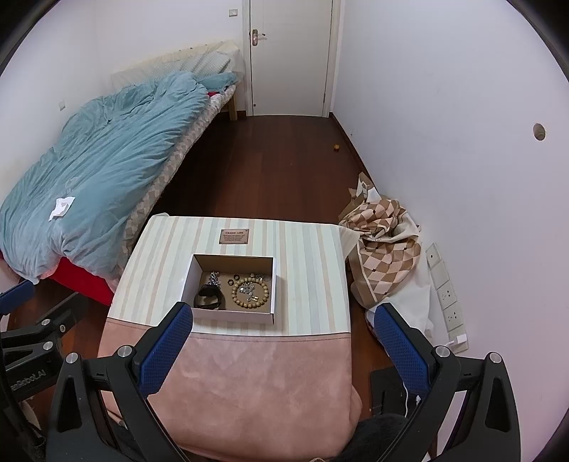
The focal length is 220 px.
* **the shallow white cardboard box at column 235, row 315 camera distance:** 378 millimeters
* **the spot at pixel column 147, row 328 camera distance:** 391 millimeters
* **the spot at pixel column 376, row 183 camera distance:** 1272 millimeters
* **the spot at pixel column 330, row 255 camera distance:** 526 millimeters
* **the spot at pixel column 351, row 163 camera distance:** 1592 millimeters
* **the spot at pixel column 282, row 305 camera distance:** 445 millimeters
